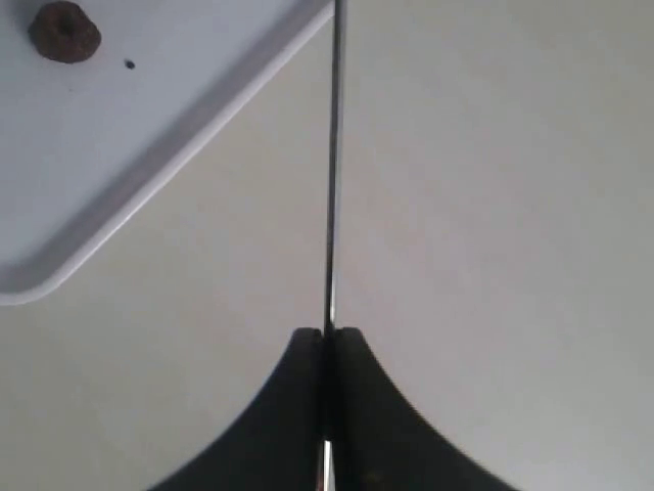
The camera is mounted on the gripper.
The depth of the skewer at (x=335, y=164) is 28 centimeters.
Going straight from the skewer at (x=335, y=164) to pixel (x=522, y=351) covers 16 centimeters.
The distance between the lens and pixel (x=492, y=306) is 30 centimeters.
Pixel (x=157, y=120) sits 26 centimeters from the camera.
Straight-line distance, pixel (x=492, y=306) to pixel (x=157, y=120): 22 centimeters.
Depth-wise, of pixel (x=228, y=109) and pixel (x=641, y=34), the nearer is pixel (x=228, y=109).
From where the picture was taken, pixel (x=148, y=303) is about 26 centimeters away.
